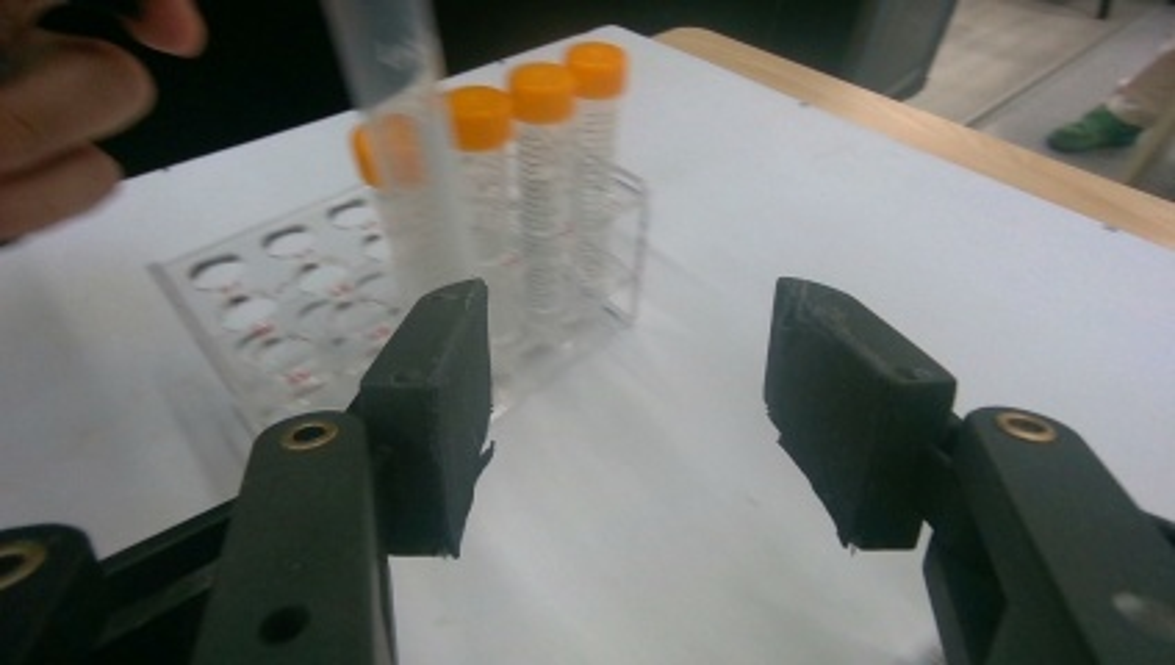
Can I get the width of the orange cap located at x=541, y=78? (in m) Just the number.
0.018
